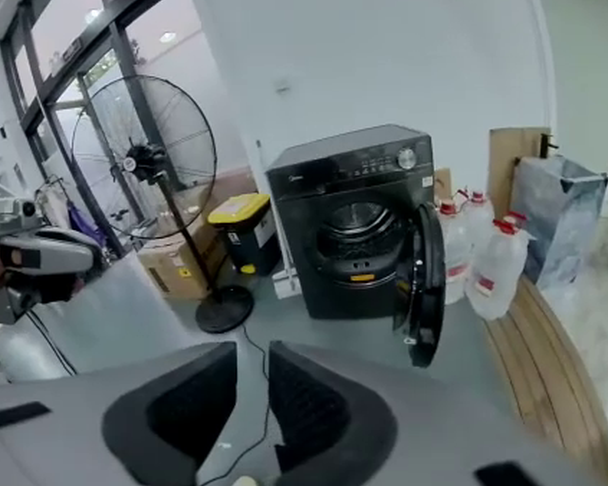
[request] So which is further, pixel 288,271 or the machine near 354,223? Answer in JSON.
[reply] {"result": "pixel 288,271"}
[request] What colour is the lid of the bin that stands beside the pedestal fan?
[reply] The lid of the bin is yellow.
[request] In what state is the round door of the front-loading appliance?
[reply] Wide open.
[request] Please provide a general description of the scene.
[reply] The photo shows an indoor space with a dark front-loading laundry appliance standing against a pale wall. To its left are a bin, cardboard boxes and a large pedestal fan near tall windows, while large translucent plastic bottles and a grey fabric-like bag or hamper stand to its right. The jaws of a gripper are visible in the foreground.
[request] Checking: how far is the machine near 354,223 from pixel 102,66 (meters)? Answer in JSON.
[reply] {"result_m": 2.85}
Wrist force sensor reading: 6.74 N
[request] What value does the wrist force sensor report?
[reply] The wrist force sensor reports 6.74 N.
